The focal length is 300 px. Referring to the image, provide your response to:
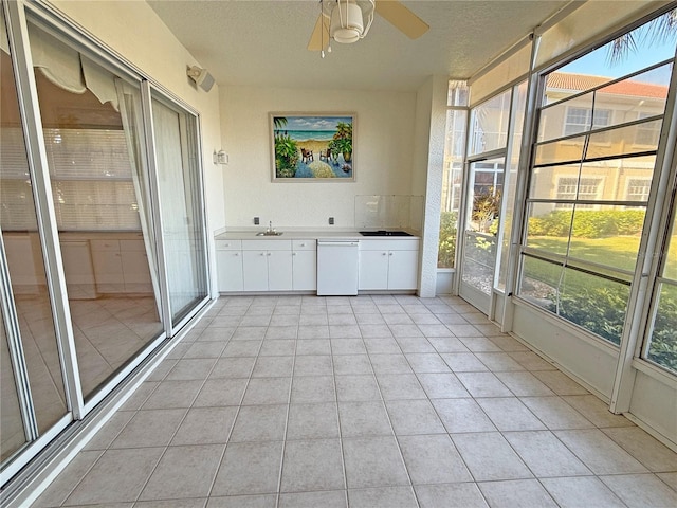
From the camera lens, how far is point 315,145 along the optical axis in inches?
169

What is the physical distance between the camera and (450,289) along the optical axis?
14.1 ft

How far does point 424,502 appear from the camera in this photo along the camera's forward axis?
1.35 m

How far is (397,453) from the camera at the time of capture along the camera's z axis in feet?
5.28

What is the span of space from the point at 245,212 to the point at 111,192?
1.84 m

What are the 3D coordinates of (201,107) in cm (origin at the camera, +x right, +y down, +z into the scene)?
(-158, -169, 351)

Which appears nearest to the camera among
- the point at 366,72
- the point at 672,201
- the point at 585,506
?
the point at 585,506

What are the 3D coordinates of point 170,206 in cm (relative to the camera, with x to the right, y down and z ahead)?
(-159, -45, 287)

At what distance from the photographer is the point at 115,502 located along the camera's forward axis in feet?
4.38

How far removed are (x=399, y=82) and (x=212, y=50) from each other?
7.33 feet

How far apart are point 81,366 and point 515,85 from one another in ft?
14.1

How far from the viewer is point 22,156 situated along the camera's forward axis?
144 centimetres

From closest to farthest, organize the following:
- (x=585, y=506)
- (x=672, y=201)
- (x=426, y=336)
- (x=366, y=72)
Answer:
1. (x=585, y=506)
2. (x=672, y=201)
3. (x=426, y=336)
4. (x=366, y=72)

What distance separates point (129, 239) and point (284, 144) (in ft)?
7.60

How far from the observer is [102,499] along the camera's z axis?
4.42 ft

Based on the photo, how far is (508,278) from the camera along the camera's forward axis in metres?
3.04

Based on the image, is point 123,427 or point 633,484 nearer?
point 633,484

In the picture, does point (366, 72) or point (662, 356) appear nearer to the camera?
point (662, 356)

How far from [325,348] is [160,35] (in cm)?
302

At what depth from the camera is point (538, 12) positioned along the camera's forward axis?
2.45 meters

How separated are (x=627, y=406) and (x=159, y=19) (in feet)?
14.7

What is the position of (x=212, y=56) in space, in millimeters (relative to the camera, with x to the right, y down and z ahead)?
(-1342, -2094, 3221)

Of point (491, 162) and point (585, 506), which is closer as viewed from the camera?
point (585, 506)
